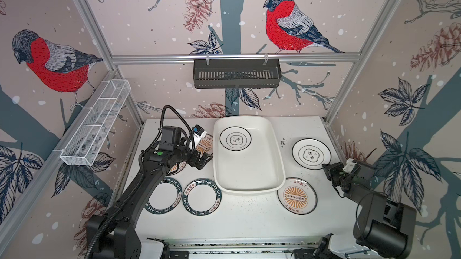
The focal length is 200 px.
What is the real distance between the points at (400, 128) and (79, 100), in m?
1.229
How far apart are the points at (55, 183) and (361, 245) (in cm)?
93.3
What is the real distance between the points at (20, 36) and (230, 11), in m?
0.707
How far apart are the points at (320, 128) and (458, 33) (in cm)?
70.3
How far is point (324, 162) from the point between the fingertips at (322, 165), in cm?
1.9
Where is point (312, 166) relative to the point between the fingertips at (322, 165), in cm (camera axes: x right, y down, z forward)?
-4.9, 0.6, 0.4
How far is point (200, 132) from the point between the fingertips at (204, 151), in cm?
13.7
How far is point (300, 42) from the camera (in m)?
0.915
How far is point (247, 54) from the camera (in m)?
0.957
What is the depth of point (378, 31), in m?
0.836
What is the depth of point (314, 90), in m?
1.112
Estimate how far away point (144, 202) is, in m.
0.493
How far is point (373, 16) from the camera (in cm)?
82.4
